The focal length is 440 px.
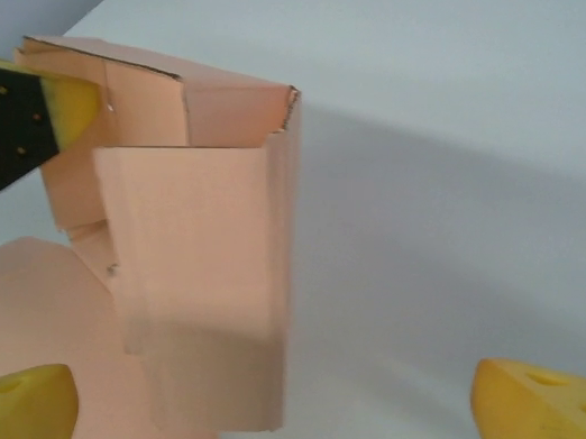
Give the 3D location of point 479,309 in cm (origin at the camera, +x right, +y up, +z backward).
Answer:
(11.2, -5.4, -26.9)

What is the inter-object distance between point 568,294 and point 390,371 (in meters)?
0.112

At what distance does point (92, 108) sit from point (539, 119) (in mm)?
312

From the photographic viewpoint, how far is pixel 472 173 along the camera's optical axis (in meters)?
0.325

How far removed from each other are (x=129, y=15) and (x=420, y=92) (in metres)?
0.462

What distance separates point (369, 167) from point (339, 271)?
0.306 feet

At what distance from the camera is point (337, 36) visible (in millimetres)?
462

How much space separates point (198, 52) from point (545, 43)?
1.172ft

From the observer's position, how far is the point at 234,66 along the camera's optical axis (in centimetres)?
47.9

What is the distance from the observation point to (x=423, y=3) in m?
0.456

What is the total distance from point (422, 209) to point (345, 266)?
70 millimetres

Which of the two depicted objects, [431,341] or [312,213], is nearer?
[431,341]

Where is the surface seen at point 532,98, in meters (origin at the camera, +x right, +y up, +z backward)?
(0.187, 0.095, -0.350)

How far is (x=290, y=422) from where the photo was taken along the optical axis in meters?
0.257

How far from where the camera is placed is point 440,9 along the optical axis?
0.444 m

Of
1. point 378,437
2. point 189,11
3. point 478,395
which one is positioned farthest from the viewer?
point 189,11

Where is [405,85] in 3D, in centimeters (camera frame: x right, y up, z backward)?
(10.0, 11.9, -39.3)

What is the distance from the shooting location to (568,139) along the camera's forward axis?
321mm

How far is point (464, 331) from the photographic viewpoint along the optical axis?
263 millimetres

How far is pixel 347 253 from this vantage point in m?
0.312

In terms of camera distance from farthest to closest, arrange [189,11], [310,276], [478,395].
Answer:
[189,11], [310,276], [478,395]

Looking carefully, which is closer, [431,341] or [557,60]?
[431,341]

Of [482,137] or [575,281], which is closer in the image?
[575,281]
